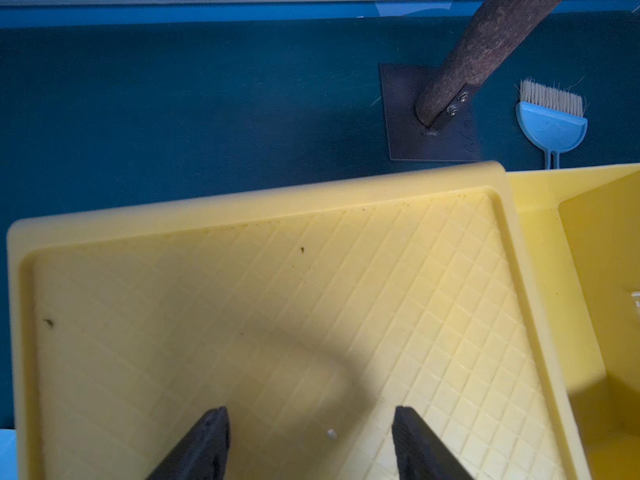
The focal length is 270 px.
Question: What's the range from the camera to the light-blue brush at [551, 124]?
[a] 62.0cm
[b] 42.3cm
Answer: [b]

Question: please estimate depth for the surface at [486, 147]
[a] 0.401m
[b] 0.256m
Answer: [a]

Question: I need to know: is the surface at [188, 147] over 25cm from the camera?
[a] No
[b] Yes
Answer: [b]

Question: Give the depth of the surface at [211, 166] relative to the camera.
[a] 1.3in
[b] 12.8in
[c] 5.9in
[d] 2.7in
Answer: [b]

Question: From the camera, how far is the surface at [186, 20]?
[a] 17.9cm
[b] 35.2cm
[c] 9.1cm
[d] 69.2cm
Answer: [b]

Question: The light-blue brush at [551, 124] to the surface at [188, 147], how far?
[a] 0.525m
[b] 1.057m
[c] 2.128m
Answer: [a]

